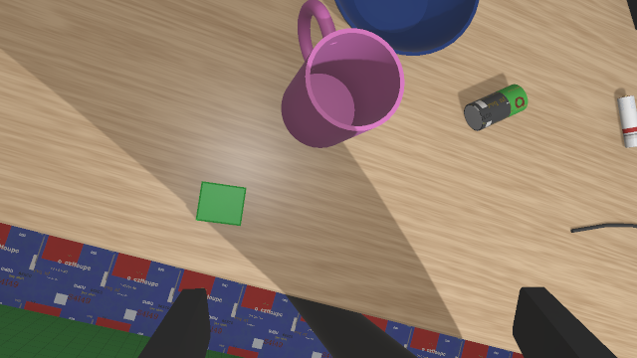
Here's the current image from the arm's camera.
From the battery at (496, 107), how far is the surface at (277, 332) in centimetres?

approx. 106.4 cm

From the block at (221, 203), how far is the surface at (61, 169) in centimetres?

approx. 12.2 cm

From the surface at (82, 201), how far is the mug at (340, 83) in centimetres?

approx. 22.7 cm

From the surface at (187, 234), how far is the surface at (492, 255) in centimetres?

approx. 27.2 cm

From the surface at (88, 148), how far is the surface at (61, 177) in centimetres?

approx. 2.9 cm

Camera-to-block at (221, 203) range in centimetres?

approx. 35.7 cm

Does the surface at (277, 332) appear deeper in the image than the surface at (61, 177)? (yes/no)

yes

